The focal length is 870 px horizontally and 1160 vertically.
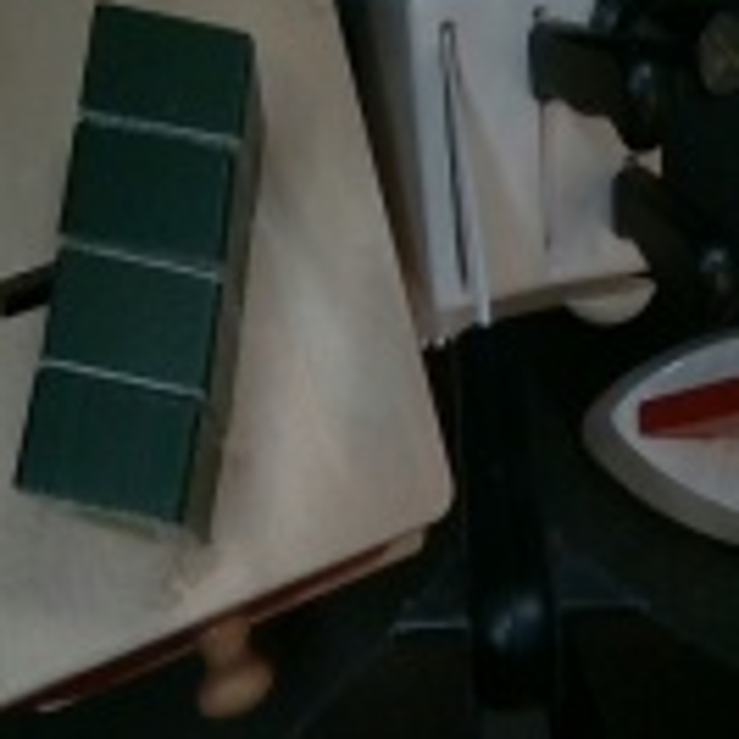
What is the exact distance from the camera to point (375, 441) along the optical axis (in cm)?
22.5

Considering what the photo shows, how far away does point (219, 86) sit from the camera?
0.201m

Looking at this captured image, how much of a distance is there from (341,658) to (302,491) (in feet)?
0.368

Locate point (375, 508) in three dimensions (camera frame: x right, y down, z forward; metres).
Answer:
(0.002, 0.027, 0.223)

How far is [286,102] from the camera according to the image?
0.783 feet

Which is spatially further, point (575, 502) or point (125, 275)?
point (575, 502)

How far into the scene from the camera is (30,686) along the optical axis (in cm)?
21.4

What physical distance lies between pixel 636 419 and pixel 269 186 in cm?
15.5

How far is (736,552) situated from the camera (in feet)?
1.077

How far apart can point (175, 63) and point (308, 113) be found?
0.149 feet

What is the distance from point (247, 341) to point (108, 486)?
2.10 inches

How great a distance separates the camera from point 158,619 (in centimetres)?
21.7

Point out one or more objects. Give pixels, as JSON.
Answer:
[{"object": "holder", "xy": [502, 130]}]

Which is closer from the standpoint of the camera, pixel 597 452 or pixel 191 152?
pixel 191 152

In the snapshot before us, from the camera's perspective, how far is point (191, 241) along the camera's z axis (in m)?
0.195

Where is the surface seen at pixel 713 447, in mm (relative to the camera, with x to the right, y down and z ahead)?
(129, 22, 312)

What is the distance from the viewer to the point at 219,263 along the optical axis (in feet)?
0.640
